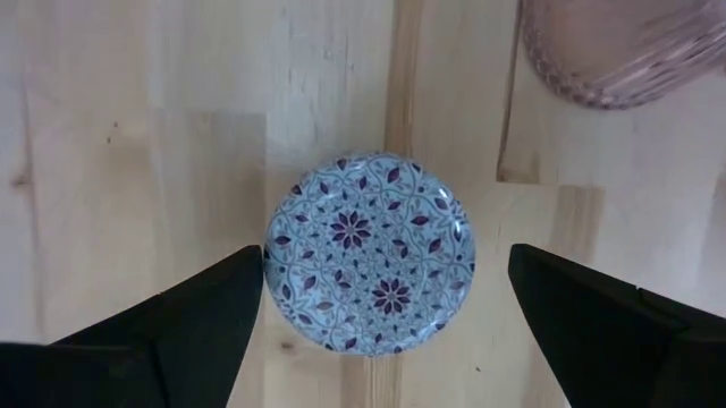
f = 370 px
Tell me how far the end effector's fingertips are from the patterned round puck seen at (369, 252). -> It measures 0.012 meters.
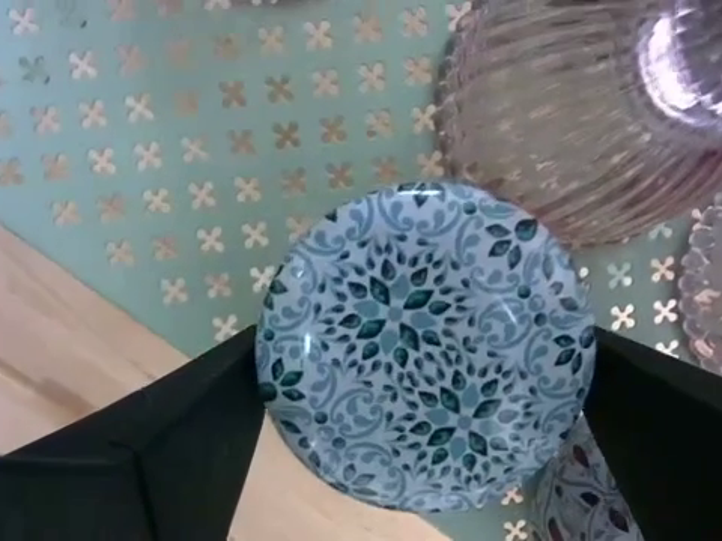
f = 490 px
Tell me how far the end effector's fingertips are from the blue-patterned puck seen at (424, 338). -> It measures 0.021 meters.
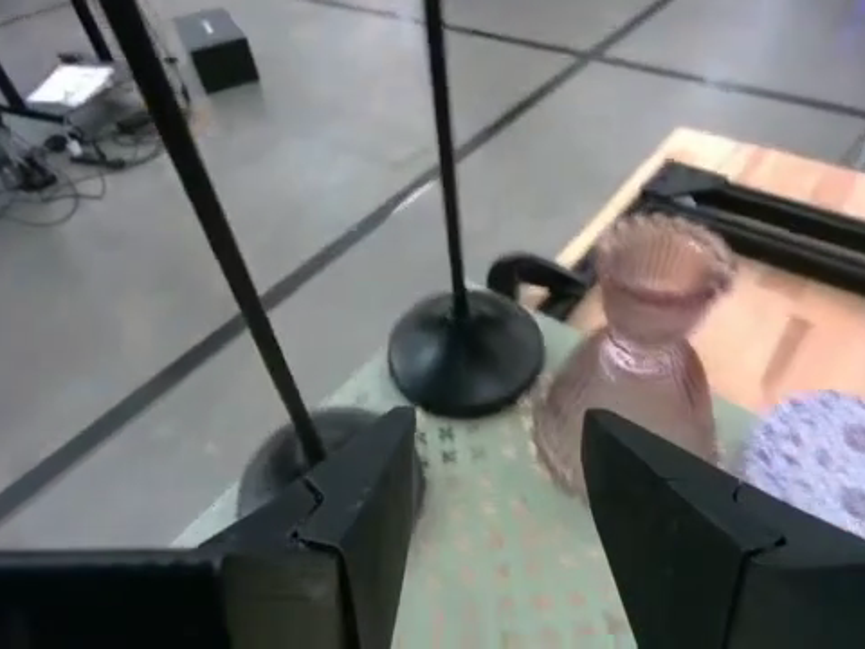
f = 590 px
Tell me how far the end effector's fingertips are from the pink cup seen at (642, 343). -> It measures 0.153 meters.
